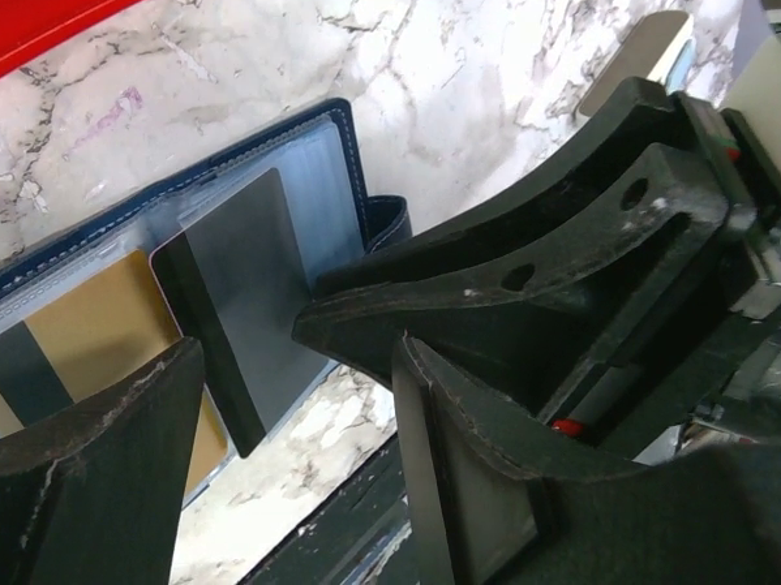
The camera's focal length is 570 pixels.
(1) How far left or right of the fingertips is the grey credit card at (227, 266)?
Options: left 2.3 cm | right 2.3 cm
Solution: left 2.3 cm
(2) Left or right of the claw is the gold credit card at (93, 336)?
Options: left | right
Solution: left
